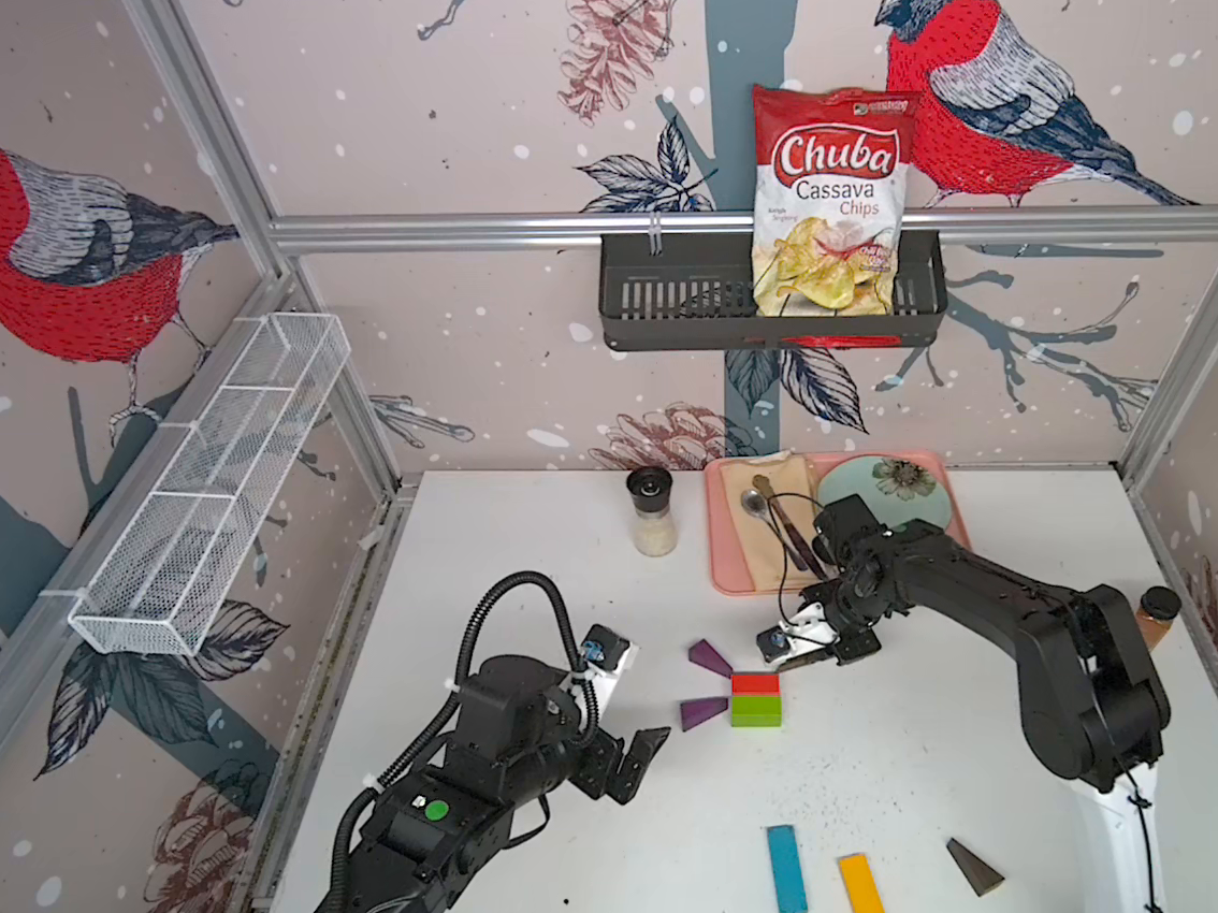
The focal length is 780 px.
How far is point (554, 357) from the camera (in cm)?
111.4
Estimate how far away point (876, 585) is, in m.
0.79
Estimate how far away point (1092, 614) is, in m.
0.62
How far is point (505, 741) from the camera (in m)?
0.58
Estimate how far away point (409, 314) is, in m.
1.06
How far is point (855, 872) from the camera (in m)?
0.85
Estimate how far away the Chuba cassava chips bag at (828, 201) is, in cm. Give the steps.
True size ≈ 16.9 cm
Edges: (752, 201), (904, 201)
Size in pixels = 904 − 752 = 152 px
Distance = focal length × true size / size in pixels = 780 × 16.9 / 152 = 86.7 cm
